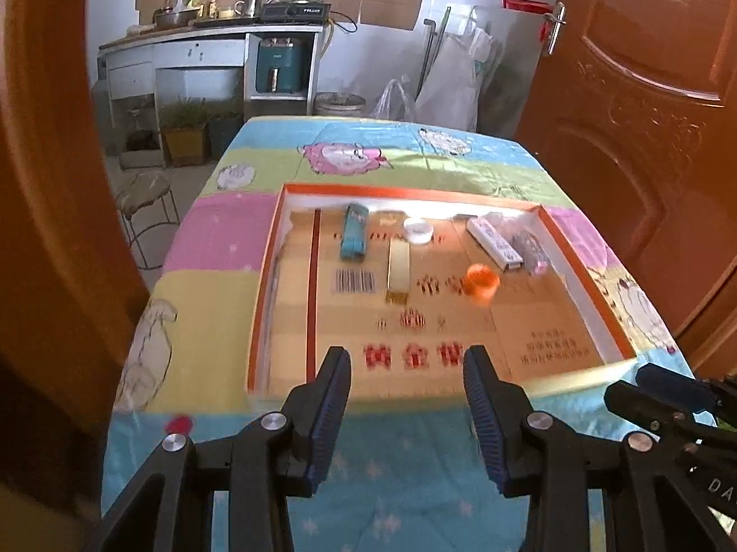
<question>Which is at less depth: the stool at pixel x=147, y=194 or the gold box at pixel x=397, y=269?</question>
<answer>It looks like the gold box is nearer.</answer>
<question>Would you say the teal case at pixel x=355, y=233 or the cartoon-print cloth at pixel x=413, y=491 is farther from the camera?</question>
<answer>The teal case is deeper.</answer>
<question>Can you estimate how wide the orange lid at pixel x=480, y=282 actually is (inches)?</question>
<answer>1.3 in or so.</answer>
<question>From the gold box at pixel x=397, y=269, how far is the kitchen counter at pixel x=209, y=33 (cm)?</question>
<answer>Best guess: 156.0 cm.</answer>
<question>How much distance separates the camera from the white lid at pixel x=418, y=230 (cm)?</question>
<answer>The depth is 34.9 cm.</answer>
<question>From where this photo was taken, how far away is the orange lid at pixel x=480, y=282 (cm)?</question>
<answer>It's about 30.3 cm away.</answer>
